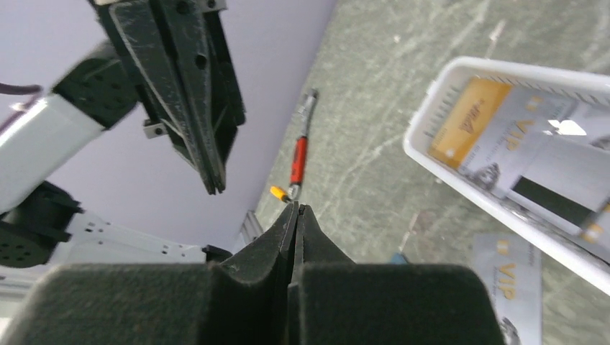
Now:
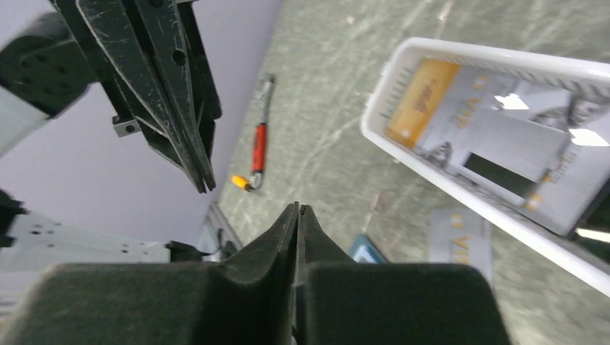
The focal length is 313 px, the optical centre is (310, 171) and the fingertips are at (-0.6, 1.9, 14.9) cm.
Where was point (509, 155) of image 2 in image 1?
[565, 181]
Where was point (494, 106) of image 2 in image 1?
[548, 130]
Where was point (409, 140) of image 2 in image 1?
[453, 160]
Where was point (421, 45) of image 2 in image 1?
[470, 65]
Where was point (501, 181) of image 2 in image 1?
[555, 208]
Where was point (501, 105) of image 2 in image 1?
[555, 130]
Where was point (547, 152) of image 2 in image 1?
[608, 179]
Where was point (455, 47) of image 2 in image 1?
[507, 67]
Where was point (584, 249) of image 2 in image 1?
out of view
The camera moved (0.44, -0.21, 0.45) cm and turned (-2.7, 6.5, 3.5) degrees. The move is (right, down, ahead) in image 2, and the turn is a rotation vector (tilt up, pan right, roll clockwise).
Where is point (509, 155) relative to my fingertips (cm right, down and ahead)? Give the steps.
In image 1: (565, 181)
Lens distortion: small
With the camera's turn undone = (565, 181) rotated by (2.7, -6.5, -3.5) degrees = (511, 153)
Disparity in x = 511 - 509 = 2 px, too small to triangulate
Estimated depth: about 22.4 cm
Right of the camera: about 14.4 cm
Down from the camera: about -1.1 cm
Offset = (right, down, depth) - fingertips = (14.4, -1.1, 22.4) - (-0.6, 1.9, 14.9) = (15.0, -3.0, 7.5) cm
Would the fingertips close on that exact spot? no
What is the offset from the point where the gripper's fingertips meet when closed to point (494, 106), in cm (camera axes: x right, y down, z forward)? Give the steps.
In image 1: (548, 130)
Lens distortion: small
With the camera's turn undone = (548, 130) rotated by (2.7, -6.5, -3.5) degrees = (495, 106)
Disparity in x = 495 - 494 = 1 px, too small to triangulate
Estimated depth: about 24.2 cm
Right of the camera: about 14.4 cm
Down from the camera: about -5.1 cm
Offset = (right, down, depth) - fingertips = (14.4, -5.1, 24.2) - (-0.6, 1.9, 14.9) = (15.0, -7.0, 9.3) cm
Would the fingertips close on that exact spot? no
